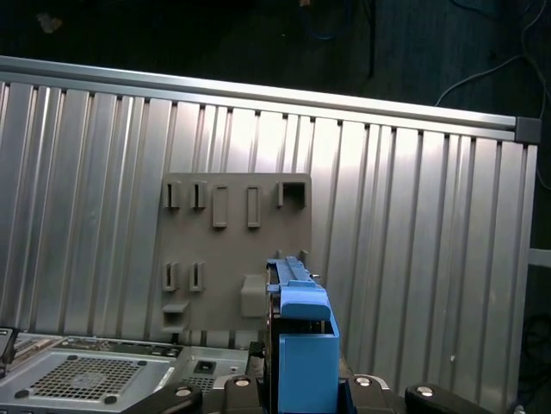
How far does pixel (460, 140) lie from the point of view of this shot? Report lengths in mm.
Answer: 495
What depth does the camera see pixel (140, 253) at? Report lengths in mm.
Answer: 474
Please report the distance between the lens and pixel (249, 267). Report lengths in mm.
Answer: 471
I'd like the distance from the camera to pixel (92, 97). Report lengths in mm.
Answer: 485
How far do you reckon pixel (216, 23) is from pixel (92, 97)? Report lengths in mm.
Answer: 988
